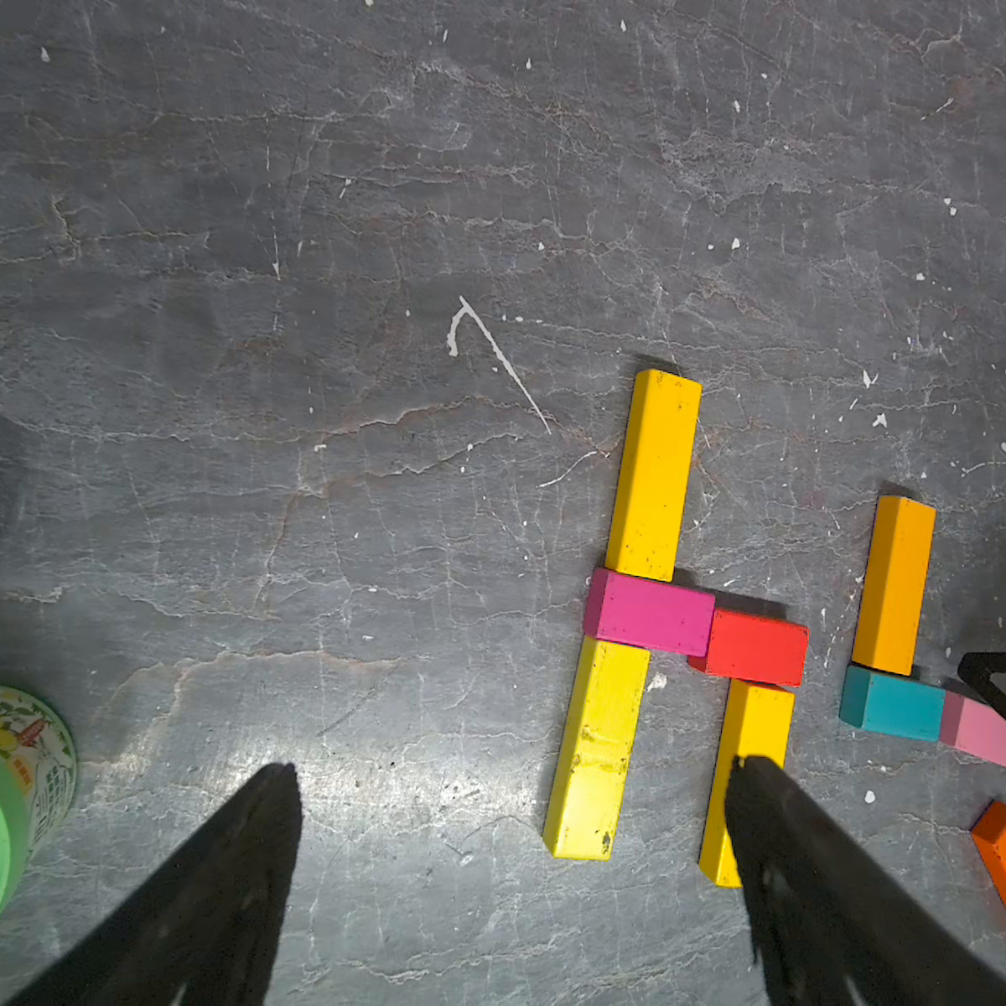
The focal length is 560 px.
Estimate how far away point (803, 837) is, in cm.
7.3
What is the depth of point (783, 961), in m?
0.080
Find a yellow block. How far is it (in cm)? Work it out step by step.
Pixel: (905, 521)
Edge pixels: (880, 670), (908, 500)
Size in pixels = √((908 - 880)² + (670 - 500)²) = 172 px
Real size ≈ 9.0 cm
Distance from the camera = focal length · real size / size in pixels = 560 · 9.0 / 172 = 29.3 cm
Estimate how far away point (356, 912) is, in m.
0.230
